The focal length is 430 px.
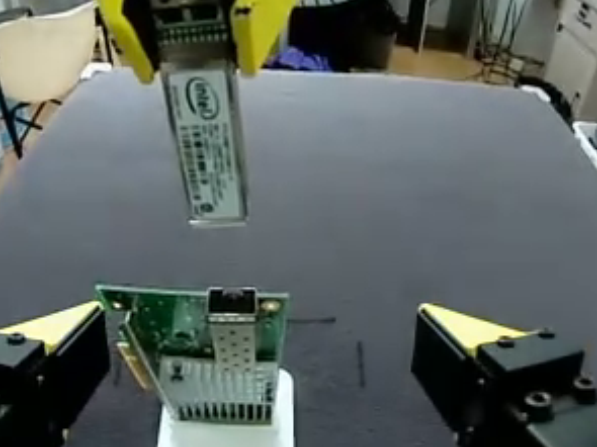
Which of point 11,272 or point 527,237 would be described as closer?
point 11,272

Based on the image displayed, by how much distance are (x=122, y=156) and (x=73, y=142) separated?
71mm

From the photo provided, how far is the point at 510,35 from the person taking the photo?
205.5 cm

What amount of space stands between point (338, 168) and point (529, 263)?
20.7 centimetres

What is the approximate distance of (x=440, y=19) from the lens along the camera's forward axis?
257.5 cm

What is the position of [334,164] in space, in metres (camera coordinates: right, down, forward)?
(0.037, -0.058, 0.423)

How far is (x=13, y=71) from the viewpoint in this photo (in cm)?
105.9

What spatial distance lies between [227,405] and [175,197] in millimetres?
225

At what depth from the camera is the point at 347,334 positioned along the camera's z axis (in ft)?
0.969

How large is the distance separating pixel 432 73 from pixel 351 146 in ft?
7.045

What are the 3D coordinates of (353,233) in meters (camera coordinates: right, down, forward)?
(0.047, 0.009, 0.362)

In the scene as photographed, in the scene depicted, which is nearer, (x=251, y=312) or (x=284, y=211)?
(x=251, y=312)

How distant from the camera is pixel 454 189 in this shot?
40.8 centimetres

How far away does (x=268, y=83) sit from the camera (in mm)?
530

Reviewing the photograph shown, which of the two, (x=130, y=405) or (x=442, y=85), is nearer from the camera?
(x=130, y=405)

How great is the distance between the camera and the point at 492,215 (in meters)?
0.385

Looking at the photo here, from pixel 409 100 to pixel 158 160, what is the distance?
1.058 ft

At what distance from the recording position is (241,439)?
0.729 feet

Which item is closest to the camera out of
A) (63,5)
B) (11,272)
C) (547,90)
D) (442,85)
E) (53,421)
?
(53,421)

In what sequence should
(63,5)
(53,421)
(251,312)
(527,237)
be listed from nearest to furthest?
(53,421) → (251,312) → (527,237) → (63,5)

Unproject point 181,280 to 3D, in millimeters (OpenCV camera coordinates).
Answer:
(-88, 45, 316)

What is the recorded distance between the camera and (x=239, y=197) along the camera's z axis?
93mm

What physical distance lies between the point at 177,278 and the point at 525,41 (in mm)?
2355
